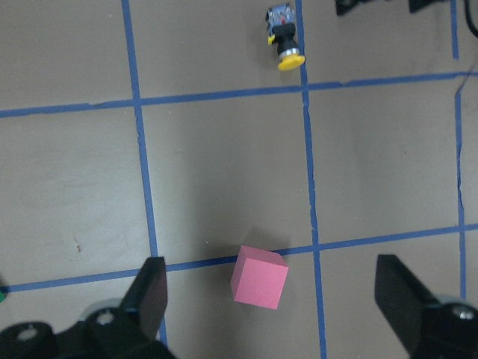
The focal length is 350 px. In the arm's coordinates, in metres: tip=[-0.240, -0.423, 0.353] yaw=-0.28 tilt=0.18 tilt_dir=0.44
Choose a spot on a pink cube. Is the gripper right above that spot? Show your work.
Pink cube: pixel (258, 280)
Where the gripper would land: (224, 185)
Error right in the picture ≈ 0.036 m
Error up in the picture ≈ -0.120 m
Picture right, in the arm's axes = (cos(yaw), sin(yaw)) = (cos(-0.28), sin(-0.28)) = (0.961, -0.276)
Picture up, in the arm's axes = (-sin(yaw), cos(yaw)) = (0.276, 0.961)
Move = error right · picture right + error up · picture up = 0.036 · (0.961, -0.276) + (-0.120) · (0.276, 0.961) = (0.001, -0.125) m
Goal = tip + move = (-0.240, -0.423) + (0.001, -0.125) = (-0.239, -0.548) m
Distance to move = √(0.001² + (-0.125)²) = 0.125 m
Lined up (within 0.02 m)? 0.125 ≥ 0.02, so no
